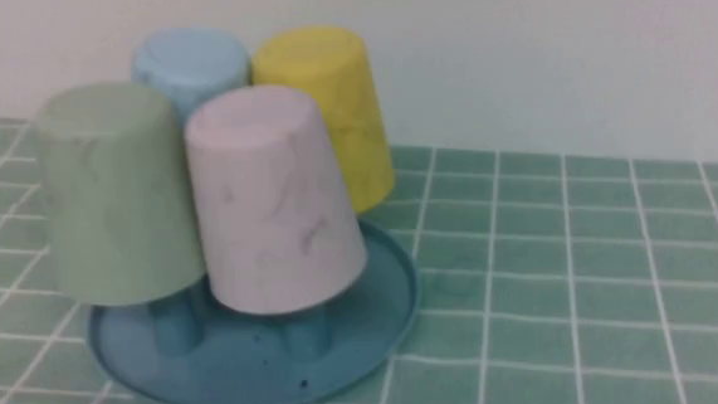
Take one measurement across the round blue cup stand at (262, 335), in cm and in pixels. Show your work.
Physical size: about 16.5 cm
Endpoints: (119, 382), (418, 285)
Size in the image = sqrt((418 - 119)^2 + (382 - 285)^2) = 314 px
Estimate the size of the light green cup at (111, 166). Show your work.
Physical size: about 9.7 cm
Endpoints: (97, 83), (136, 303)
Size in the image = sqrt((136 - 97)^2 + (303 - 83)^2) = 223 px
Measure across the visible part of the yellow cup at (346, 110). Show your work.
Physical size: about 8.8 cm
Endpoints: (284, 31), (392, 169)
Size in the image = sqrt((392 - 284)^2 + (169 - 31)^2) = 175 px
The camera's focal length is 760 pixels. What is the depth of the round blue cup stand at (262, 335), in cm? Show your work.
Distance from the camera = focal length * physical size / size in the image = 760 * 16.5 / 314 = 39.9 cm
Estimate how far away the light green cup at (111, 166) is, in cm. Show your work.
Distance from the camera = focal length * physical size / size in the image = 760 * 9.7 / 223 = 33.1 cm
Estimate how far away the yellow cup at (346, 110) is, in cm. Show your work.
Distance from the camera = focal length * physical size / size in the image = 760 * 8.8 / 175 = 38.2 cm
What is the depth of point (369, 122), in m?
0.379
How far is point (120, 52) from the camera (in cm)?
56.1
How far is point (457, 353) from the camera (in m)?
0.393
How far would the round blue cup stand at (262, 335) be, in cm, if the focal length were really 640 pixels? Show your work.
Distance from the camera = focal length * physical size / size in the image = 640 * 16.5 / 314 = 33.6 cm
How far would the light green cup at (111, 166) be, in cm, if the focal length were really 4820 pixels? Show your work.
Distance from the camera = focal length * physical size / size in the image = 4820 * 9.7 / 223 = 209.7 cm
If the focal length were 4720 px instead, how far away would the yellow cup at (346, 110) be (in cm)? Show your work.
Distance from the camera = focal length * physical size / size in the image = 4720 * 8.8 / 175 = 237.3 cm
